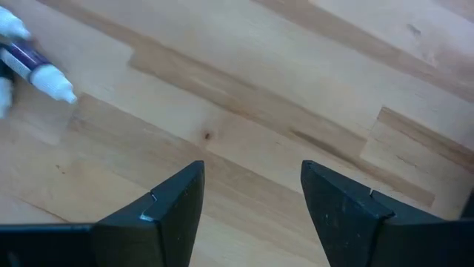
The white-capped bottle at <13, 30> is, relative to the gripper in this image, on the left.
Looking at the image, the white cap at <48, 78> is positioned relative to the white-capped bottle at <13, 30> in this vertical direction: down.
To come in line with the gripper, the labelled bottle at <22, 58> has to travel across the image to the right.
